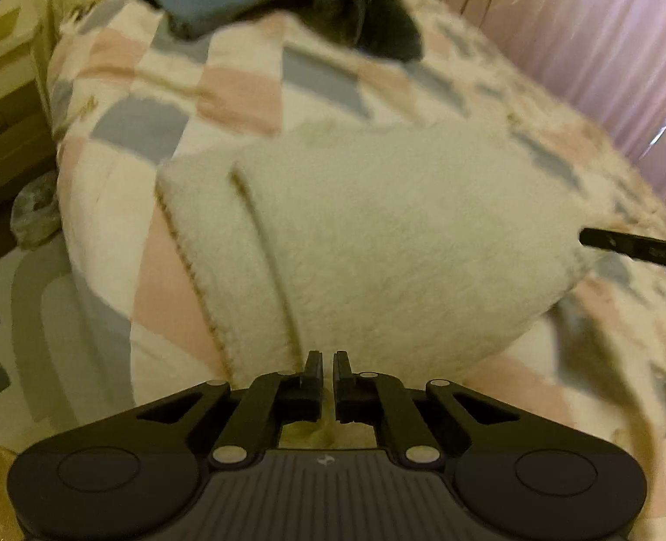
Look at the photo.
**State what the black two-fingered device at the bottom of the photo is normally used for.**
It is normally used for gripping and picking up objects.

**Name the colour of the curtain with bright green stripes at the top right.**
It's pinkish-purple, not green-striped.

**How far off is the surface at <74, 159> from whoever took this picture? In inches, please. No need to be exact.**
11 inches.

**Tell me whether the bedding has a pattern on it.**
Yes, the bedding has a pattern of coloured patches.

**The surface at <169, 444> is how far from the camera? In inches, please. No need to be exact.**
2 inches.

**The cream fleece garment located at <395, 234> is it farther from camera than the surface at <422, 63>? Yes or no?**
No.

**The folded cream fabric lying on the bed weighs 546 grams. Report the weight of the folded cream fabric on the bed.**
The folded cream fabric weighs 546 grams.

